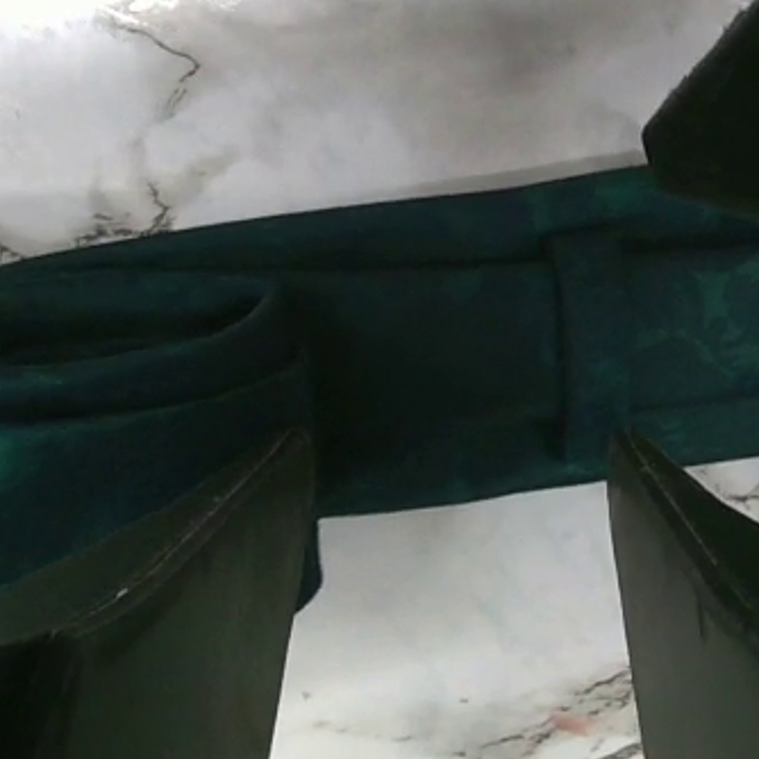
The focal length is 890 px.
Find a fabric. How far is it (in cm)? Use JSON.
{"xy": [464, 346], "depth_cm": 17.0}
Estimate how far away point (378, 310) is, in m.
0.166
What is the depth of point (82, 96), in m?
0.152
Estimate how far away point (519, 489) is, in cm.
18.7
